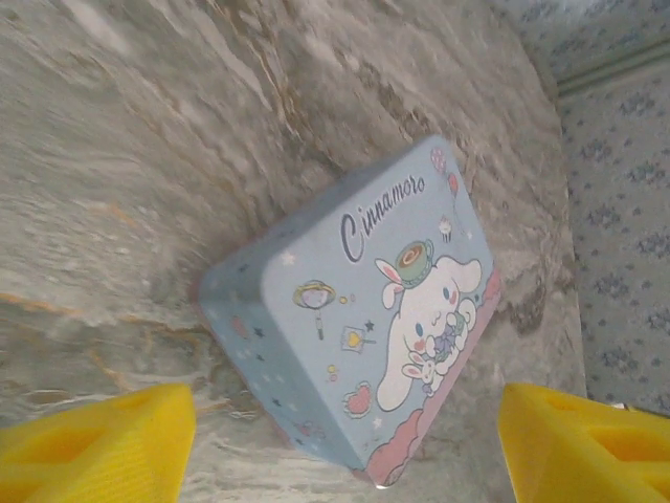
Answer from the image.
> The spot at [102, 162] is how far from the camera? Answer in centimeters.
about 19.5 centimeters
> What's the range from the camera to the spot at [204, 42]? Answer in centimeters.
about 24.0 centimeters
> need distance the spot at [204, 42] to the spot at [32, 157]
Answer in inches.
about 4.6 inches
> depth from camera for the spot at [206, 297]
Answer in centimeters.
about 19.9 centimeters
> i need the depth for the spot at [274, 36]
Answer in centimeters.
about 27.7 centimeters
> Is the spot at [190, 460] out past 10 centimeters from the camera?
yes
